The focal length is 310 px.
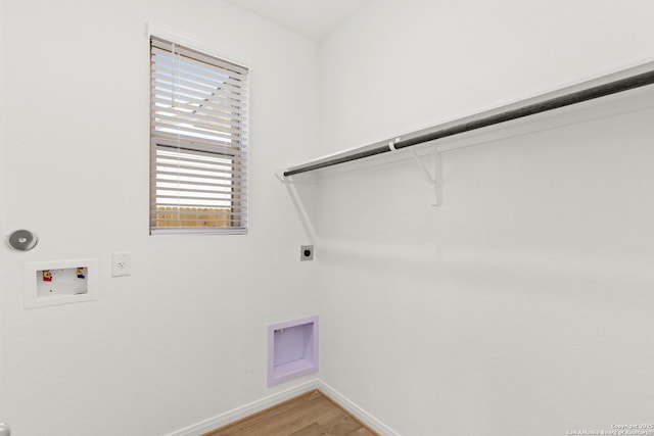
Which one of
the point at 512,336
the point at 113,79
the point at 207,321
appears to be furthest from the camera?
the point at 207,321

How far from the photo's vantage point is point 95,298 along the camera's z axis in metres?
1.45

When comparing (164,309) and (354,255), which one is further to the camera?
(354,255)

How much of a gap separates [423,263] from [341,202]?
0.71m

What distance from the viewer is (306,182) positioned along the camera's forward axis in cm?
217

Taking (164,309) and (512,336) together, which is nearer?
(512,336)

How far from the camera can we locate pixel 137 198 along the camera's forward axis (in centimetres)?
155

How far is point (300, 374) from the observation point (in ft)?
6.98

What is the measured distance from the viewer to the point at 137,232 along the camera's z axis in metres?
1.55

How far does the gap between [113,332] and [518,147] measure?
197 cm

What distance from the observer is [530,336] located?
3.85ft

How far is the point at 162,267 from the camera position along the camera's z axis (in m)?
1.63

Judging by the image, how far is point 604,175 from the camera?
3.30ft

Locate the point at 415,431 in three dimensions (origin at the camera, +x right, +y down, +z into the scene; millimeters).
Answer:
(451, 1089, 1586)

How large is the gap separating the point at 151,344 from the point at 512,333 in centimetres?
168

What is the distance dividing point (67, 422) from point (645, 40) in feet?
8.56

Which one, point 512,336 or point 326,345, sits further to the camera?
point 326,345

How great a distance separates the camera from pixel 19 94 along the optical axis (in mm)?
1283

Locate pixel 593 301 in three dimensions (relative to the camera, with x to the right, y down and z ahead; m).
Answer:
(0.88, 0.28, 1.03)

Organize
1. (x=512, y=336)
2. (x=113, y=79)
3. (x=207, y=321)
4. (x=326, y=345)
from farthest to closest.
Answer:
(x=326, y=345)
(x=207, y=321)
(x=113, y=79)
(x=512, y=336)

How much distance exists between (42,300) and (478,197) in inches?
75.5

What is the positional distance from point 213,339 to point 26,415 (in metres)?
0.79

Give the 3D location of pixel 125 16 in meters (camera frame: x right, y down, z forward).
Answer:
(-0.98, -0.98, 1.51)
